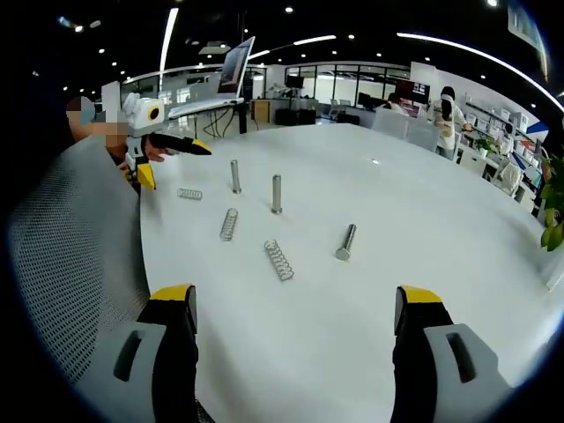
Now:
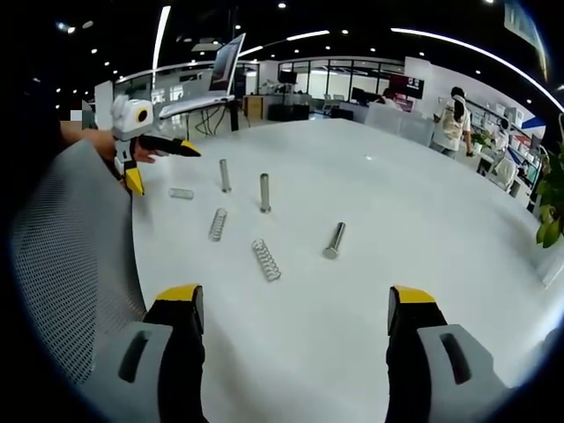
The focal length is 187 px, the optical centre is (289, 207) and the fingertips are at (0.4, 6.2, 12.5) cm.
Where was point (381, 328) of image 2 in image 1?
[387, 329]
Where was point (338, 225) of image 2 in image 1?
[349, 227]
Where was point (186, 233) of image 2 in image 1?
[196, 233]
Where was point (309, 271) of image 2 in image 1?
[321, 272]
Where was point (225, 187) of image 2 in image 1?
[235, 188]
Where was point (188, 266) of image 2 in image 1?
[197, 266]
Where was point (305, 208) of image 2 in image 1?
[316, 209]
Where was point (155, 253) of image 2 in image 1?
[164, 251]
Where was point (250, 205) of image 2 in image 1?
[261, 206]
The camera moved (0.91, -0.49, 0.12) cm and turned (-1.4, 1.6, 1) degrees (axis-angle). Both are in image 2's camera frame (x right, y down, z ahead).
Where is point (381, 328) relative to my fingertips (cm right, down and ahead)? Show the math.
In image 1: (387, 329)
Lens distortion: too large to triangulate
Depth ≈ 13.4 cm
Right of the camera ≈ 8.7 cm
Down from the camera ≈ 11.5 cm
From the fingertips = (right, down, depth) - fingertips = (8.7, 11.5, 13.4) - (0.4, 6.2, 12.5) = (8.3, 5.3, 0.9) cm
Between the fingers? no
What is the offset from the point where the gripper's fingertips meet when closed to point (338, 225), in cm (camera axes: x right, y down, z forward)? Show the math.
In image 1: (349, 227)
Lens distortion: small
Without the rotation = (349, 227) rotated by (1.4, -1.6, -1) degrees = (343, 221)
Shift in x = 343 - 338 = 5 px, too small to triangulate
Depth ≈ 24.7 cm
Right of the camera ≈ 6.7 cm
Down from the camera ≈ 2.5 cm
From the fingertips = (right, down, depth) - fingertips = (6.7, 2.5, 24.7) - (0.4, 6.2, 12.5) = (6.3, -3.7, 12.2) cm
Between the fingers? no
